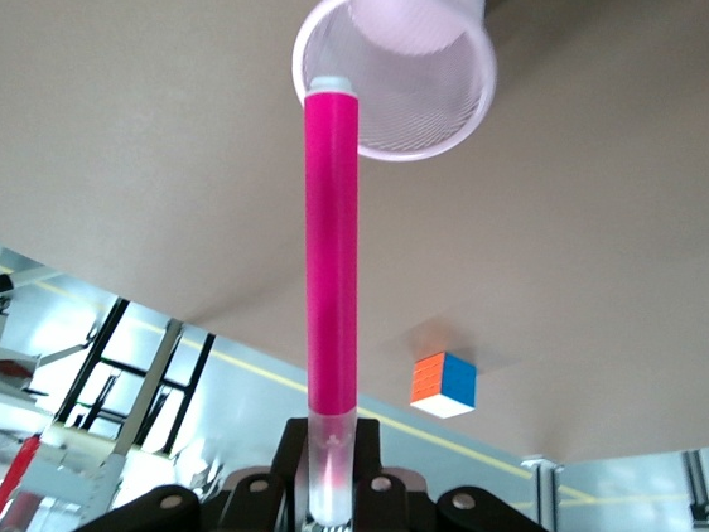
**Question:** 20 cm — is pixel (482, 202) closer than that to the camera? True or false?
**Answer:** false

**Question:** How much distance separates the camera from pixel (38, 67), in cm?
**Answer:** 35.8 cm

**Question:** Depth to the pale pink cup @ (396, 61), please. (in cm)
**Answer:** 28.2 cm

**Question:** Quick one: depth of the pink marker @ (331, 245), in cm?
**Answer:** 12.8 cm

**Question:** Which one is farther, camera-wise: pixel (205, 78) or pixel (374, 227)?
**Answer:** pixel (374, 227)

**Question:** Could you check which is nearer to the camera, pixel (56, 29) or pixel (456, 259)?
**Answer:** pixel (56, 29)

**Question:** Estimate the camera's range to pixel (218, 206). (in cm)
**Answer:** 45.9 cm

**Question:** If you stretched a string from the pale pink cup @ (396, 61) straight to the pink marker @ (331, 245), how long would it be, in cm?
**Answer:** 19.4 cm

